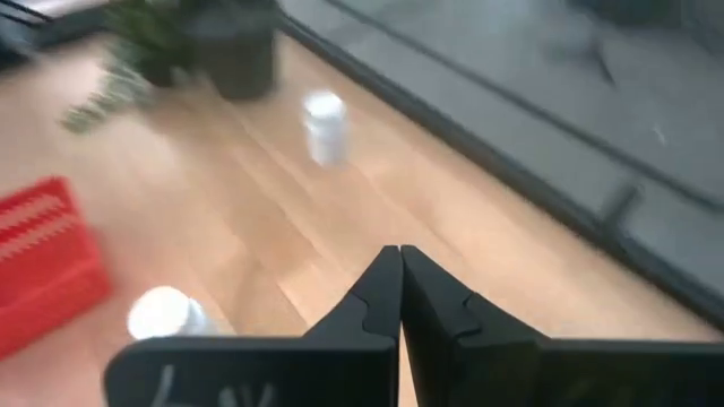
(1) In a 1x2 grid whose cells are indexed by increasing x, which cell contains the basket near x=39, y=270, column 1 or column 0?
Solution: column 0
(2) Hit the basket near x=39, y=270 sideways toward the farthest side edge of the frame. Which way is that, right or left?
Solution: right
